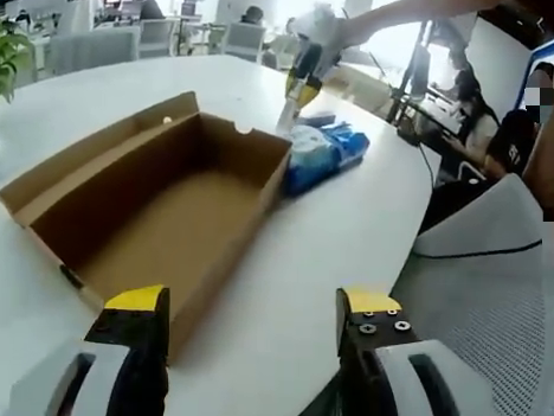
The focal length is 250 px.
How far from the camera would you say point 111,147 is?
35.2cm

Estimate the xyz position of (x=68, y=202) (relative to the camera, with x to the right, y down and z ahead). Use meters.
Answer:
(-0.196, 0.000, 0.177)

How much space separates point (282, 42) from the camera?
3.142 metres

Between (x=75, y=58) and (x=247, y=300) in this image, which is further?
(x=75, y=58)

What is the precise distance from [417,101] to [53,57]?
5.292 ft

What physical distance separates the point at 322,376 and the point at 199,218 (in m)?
0.238

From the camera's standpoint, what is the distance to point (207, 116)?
343 millimetres

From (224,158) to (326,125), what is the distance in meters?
0.275

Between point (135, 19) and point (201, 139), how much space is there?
10.701 ft

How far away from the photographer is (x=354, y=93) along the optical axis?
2324mm

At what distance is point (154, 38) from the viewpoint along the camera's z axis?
1.927m

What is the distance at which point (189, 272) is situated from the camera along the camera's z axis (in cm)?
25.3

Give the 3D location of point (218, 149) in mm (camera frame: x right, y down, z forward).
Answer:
(-89, -89, 370)

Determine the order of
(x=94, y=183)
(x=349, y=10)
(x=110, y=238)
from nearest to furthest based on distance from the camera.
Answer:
(x=94, y=183) → (x=110, y=238) → (x=349, y=10)

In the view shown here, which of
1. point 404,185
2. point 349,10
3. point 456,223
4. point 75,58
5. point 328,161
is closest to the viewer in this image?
point 456,223

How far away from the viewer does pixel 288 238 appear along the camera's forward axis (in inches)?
12.99

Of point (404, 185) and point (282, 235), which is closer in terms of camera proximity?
point (282, 235)

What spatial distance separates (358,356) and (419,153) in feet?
2.676

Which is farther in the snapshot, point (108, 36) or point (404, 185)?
point (108, 36)

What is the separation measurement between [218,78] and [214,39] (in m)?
3.218

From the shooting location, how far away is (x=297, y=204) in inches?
15.14

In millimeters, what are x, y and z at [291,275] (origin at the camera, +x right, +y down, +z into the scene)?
(18, 80, 289)

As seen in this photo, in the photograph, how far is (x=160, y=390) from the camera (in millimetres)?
65
